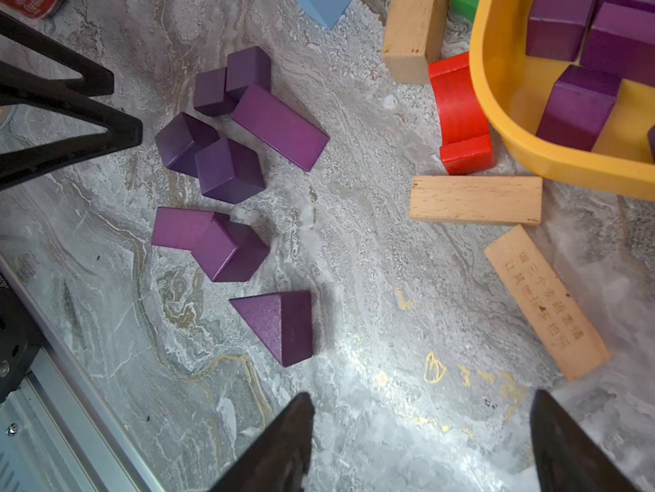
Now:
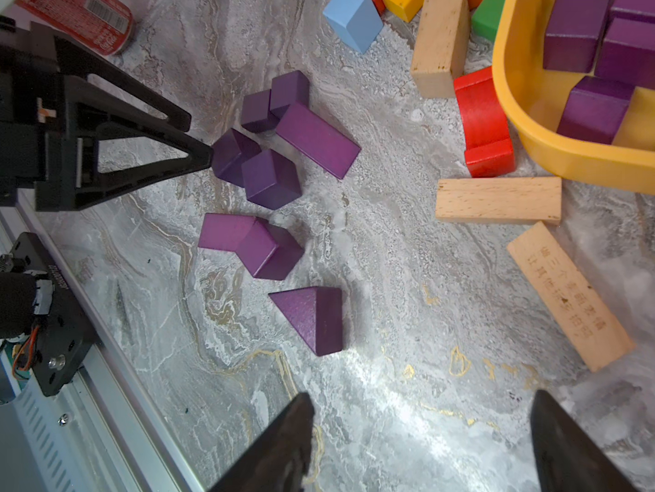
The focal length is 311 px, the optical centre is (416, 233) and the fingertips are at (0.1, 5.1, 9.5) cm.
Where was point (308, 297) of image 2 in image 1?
[272, 304]
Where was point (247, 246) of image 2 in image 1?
[205, 246]
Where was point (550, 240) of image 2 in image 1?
[529, 245]
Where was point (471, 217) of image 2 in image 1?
[447, 218]
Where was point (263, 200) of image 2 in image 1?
[221, 195]
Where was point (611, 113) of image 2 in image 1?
[596, 110]
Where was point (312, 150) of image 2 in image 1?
[275, 139]
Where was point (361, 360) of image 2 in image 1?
[332, 366]
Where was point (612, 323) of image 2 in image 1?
[589, 332]
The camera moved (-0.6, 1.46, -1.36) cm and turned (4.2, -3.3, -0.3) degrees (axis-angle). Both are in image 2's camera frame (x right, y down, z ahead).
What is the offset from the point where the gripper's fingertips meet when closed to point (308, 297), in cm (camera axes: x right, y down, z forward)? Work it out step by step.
Same point in image 1: (272, 304)
Lens distortion: small
Corrected for the turn = (272, 304) rotated by (-4.2, 3.3, 0.3) degrees = (290, 326)
Parallax in y = 326 - 297 = 29 px
Pixels from centre = 326 - 233 = 93 px
Depth = (focal length × move down - pixels from centre × move ahead) / parallax = (311 × 1.46 - 93 × (-1.36)) / 29 = (454.06 - (-126.48)) / 29 = 580.54 / 29 = 20.0 cm
Right of the camera ≈ -7.0 cm
Down from the camera ≈ 3.9 cm
From the fingertips = (right, down, depth) - fingertips = (-7.0, 3.9, 20.0) - (0.1, 5.1, 9.5) = (-7.1, -1.2, 10.5) cm
Would closing now pinch that exact spot? no
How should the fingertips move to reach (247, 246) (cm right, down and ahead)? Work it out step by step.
Same point in image 1: (205, 246)
Lens distortion: small
Corrected for the turn = (205, 246) rotated by (-4.2, 3.3, 0.3) degrees = (229, 267)
Parallax in y = 267 - 246 = 21 px
Pixels from centre = 267 - 233 = 34 px
Depth = (focal length × move down - pixels from centre × move ahead) / parallax = (311 × 1.46 - 34 × (-1.36)) / 21 = (454.06 - (-46.24)) / 21 = 500.3 / 21 = 23.8 cm
Right of the camera = (x - centre x) × depth / focal length = (247 - 416) × 23.8 / 311 = -12.9 cm
Down from the camera = (y - centre y) × depth / focal length = (246 - 233) × 23.8 / 311 = 1.0 cm
From the fingertips = (right, down, depth) - fingertips = (-12.9, 1.0, 23.8) - (0.1, 5.1, 9.5) = (-13.0, -4.1, 14.3) cm
Would closing now pinch that exact spot? no
